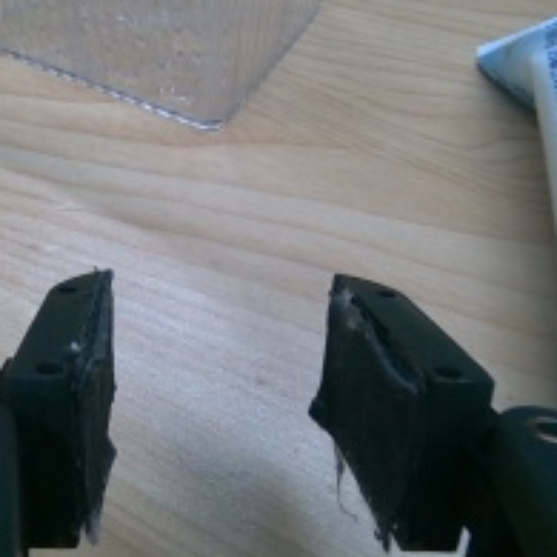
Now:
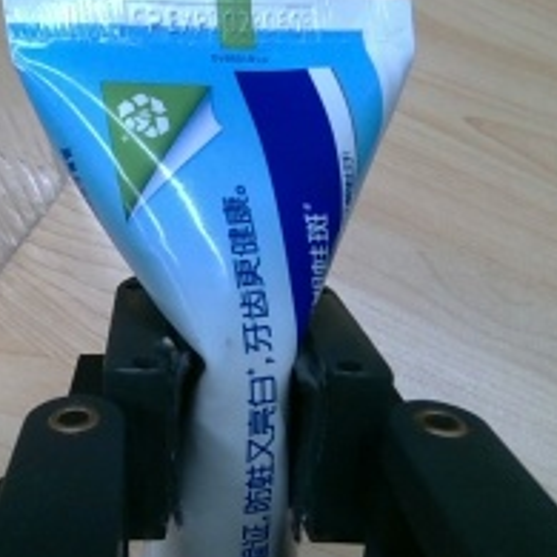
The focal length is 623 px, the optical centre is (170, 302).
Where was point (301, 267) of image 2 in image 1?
moved
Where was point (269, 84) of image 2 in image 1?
out of view
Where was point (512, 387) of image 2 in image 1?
out of view
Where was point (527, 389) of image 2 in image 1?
out of view
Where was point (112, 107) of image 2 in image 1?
out of view
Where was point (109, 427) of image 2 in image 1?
on the gripper
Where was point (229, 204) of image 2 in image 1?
out of view
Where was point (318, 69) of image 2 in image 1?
out of view
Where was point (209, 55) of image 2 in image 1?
out of view
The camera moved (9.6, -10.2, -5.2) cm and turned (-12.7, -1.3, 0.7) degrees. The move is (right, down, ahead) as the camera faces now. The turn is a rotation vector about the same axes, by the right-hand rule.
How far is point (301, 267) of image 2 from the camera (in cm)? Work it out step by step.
In image 1: it moved, so can't triangulate
Estimated depth: about 8.1 cm
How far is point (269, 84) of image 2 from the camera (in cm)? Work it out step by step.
In image 1: out of view, so can't triangulate
Estimated depth: about 8.0 cm
